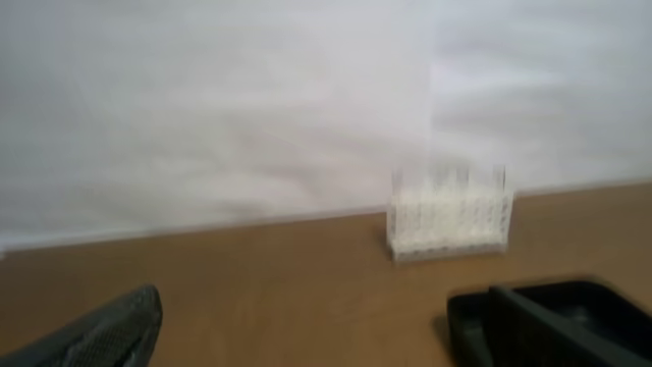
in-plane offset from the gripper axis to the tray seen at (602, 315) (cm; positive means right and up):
[30.1, -21.1]
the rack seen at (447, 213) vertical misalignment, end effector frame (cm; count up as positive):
-17.4
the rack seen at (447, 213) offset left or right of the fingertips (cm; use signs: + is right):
17.4
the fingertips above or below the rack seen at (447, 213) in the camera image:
below
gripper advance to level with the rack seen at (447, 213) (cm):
34.0
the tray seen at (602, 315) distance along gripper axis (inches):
7.6
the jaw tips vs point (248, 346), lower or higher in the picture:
higher
